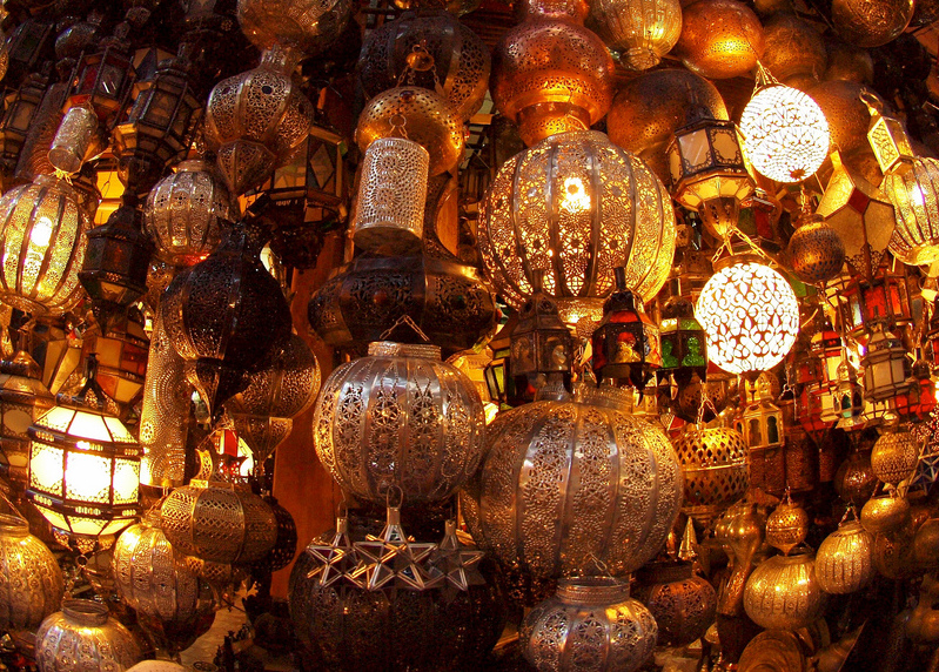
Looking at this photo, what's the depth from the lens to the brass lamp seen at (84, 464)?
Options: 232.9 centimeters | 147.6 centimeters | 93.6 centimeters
232.9 centimeters
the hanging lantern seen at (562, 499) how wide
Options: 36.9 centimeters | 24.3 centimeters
36.9 centimeters
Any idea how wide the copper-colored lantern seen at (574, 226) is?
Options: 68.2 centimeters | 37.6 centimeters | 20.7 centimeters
37.6 centimeters
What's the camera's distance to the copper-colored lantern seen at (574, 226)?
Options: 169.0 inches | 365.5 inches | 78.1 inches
78.1 inches
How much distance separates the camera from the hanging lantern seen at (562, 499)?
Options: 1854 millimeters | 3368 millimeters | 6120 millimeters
1854 millimeters
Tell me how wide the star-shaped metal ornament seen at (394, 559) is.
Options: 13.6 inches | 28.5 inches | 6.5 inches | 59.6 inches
6.5 inches
